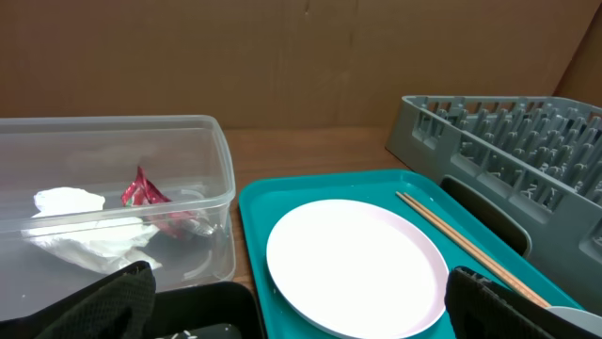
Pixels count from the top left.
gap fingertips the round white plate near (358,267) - 24.2 cm
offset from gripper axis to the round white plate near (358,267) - 6.0 cm to the right, 16.0 cm down
